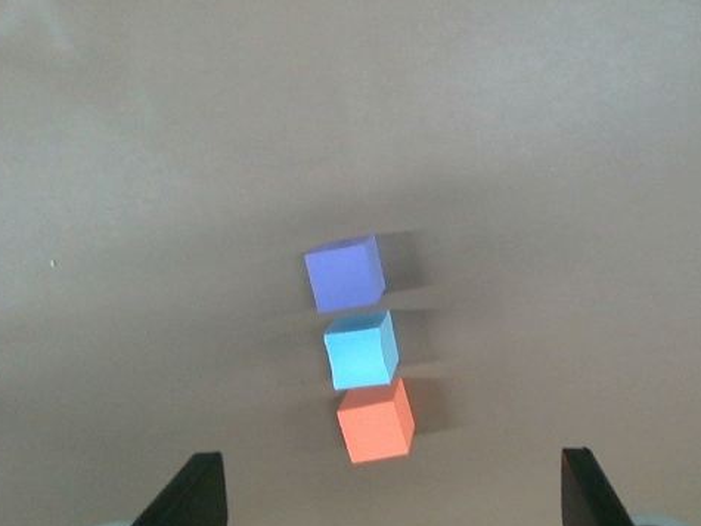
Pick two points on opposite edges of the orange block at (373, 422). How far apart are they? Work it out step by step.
Physical size ≈ 7.5 cm
Edges: (342, 430), (411, 414)
Size in pixels = √((411 − 342)² + (430 − 414)²) = 71 px
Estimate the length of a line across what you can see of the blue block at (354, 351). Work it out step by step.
Physical size ≈ 7.1 cm
Edges: (329, 357), (396, 344)
Size in pixels = √((396 − 329)² + (357 − 344)²) = 68 px
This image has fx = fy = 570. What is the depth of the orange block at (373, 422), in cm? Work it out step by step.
Distance = focal length × physical size / size in pixels = 570 × 7.5 / 71 = 60.2 cm
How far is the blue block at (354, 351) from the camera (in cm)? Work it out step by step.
Distance = focal length × physical size / size in pixels = 570 × 7.1 / 68 = 59.5 cm
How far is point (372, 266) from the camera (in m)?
0.569
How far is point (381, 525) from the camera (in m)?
0.687
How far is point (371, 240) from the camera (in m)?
0.586
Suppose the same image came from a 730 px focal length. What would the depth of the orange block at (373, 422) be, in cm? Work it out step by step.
Distance = focal length × physical size / size in pixels = 730 × 7.5 / 71 = 77.1 cm
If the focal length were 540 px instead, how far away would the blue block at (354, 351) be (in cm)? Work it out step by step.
Distance = focal length × physical size / size in pixels = 540 × 7.1 / 68 = 56.4 cm
